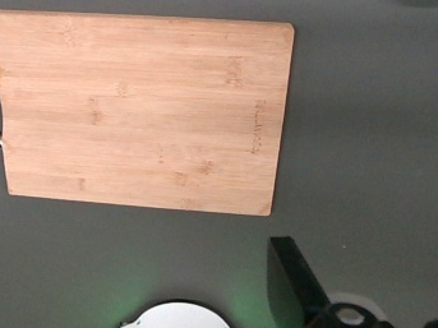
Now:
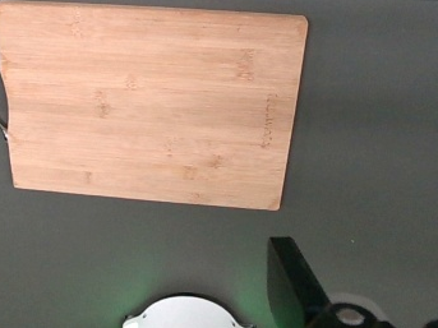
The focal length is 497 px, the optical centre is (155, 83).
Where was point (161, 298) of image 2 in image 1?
[155, 304]
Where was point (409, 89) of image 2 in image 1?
[395, 95]
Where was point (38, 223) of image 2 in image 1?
[33, 230]
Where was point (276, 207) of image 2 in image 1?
[267, 212]
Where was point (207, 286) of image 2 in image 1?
[201, 292]
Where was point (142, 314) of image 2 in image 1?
[136, 321]
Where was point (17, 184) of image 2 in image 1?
[12, 191]
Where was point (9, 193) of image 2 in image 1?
[4, 199]
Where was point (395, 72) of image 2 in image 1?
[381, 78]
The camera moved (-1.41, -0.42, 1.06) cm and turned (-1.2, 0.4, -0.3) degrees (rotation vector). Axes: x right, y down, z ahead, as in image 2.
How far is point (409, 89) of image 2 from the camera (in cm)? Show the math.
In image 1: (395, 95)
Lens distortion: small
Without the rotation = (395, 95) rotated by (1.2, -0.4, 0.3) degrees = (391, 86)
Disparity in x = 391 − 409 = -18 px
Pixels from centre = 391 − 155 = 236 px
Depth = (focal length × move right − pixels from centre × move ahead) / disparity = (497 × (-1.41) − 236 × 1.06) / (-18) = (-700.77 − 250.16) / (-18) = -950.93 / (-18) = 52.8 cm
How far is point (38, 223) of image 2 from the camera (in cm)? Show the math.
In image 1: (33, 230)
Lens distortion: small
Without the rotation = (33, 230) rotated by (1.2, -0.4, 0.3) degrees = (29, 218)
Disparity in x = 29 − 38 = -9 px, too small to triangulate
Depth ≈ 65.6 cm
